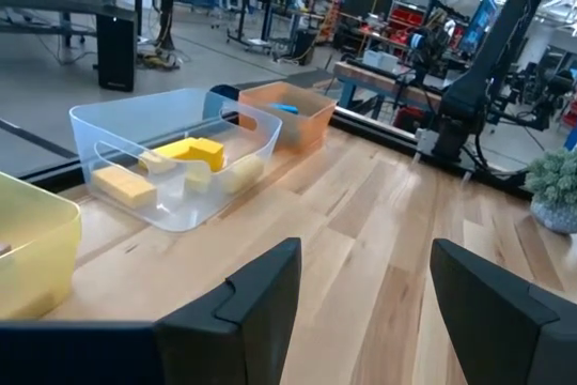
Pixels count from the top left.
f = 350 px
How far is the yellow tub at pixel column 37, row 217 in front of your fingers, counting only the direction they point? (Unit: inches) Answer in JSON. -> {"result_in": 5}
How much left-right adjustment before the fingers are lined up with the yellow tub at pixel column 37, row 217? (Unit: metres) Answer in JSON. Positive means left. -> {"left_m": 0.22}
